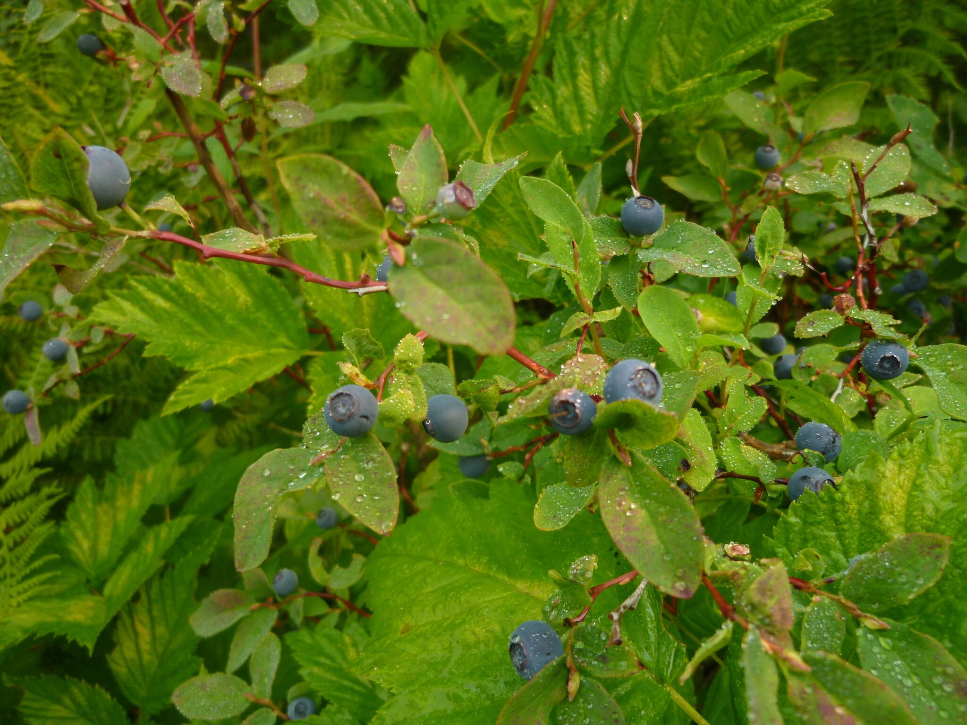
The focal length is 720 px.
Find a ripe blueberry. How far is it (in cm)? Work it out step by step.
Position in the image: (106, 177)
Edges: (98, 146), (114, 206)
Apparent span = sqrt((114 - 98)**2 + (206 - 146)**2) = 62 px
Actual span ~ 1.1 cm
Distance = focal length * actual span / apparent span = 720 * 1.1 / 62 = 12.8 cm
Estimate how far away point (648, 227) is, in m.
0.15
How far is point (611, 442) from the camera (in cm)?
11.7
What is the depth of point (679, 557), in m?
0.11
